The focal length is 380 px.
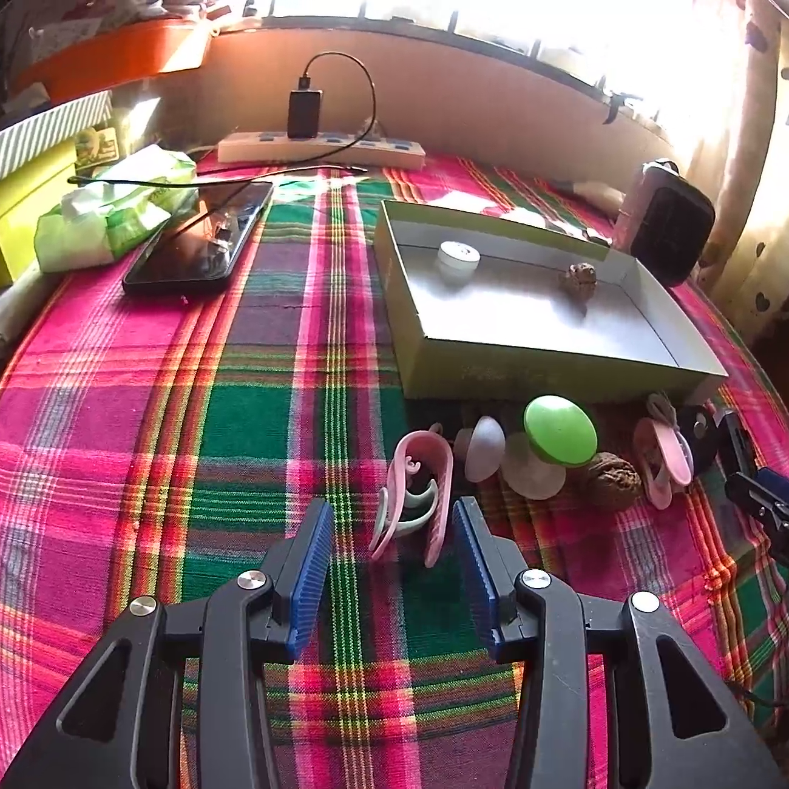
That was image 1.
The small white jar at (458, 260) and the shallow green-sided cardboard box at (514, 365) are 4.0 in apart.
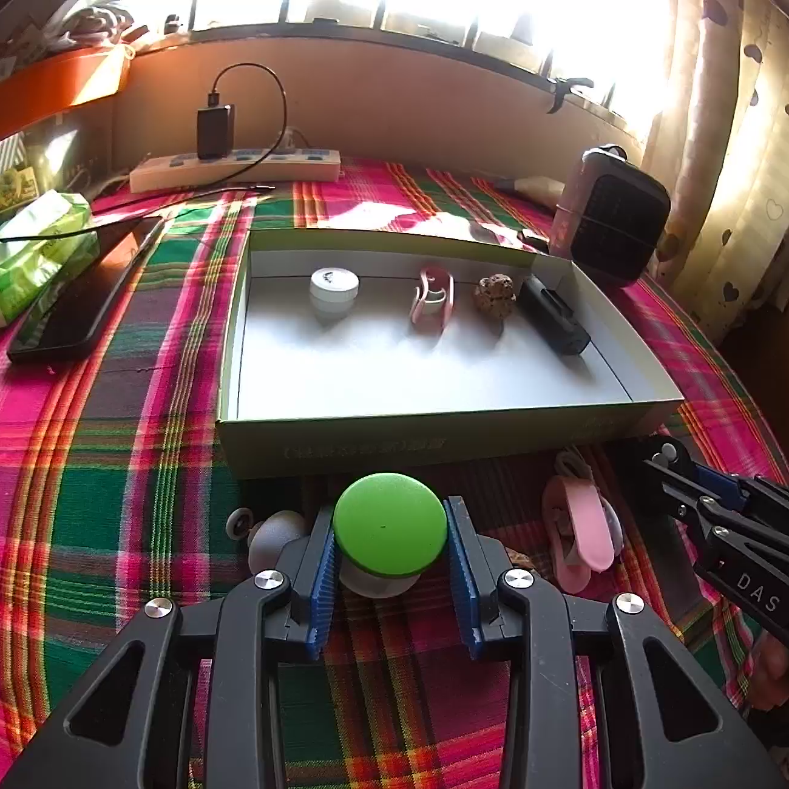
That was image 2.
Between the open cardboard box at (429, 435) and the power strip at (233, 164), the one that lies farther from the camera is the power strip.
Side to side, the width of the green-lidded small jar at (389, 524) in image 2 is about 1.3 in.
